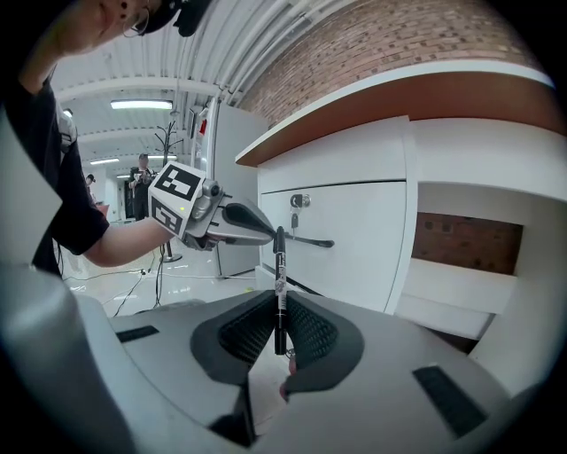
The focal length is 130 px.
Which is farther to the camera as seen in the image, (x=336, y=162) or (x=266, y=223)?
(x=266, y=223)

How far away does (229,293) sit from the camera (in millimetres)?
888

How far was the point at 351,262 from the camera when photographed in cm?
17.3

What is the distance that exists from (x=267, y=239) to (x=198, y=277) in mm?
1219

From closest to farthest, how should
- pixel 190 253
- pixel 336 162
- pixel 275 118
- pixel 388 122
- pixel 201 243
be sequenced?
pixel 388 122, pixel 336 162, pixel 201 243, pixel 275 118, pixel 190 253

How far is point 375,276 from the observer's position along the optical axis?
148 mm

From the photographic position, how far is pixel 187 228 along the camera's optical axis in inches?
6.57

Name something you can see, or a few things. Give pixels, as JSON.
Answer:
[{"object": "pen", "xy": [280, 283]}]

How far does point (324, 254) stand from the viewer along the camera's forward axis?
205 millimetres

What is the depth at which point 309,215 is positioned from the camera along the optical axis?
0.719 ft

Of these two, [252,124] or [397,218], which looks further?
[252,124]

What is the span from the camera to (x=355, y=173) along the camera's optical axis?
0.499 ft

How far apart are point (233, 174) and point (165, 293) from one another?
109.4 centimetres

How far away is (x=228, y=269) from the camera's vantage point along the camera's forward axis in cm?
108.2

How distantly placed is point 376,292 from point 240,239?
0.210 metres

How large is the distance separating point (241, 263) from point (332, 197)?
114.0 centimetres

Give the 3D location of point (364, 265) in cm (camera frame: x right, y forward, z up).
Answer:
(10.8, 15.8, -5.2)

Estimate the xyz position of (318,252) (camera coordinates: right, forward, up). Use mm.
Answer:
(59, 214, -43)
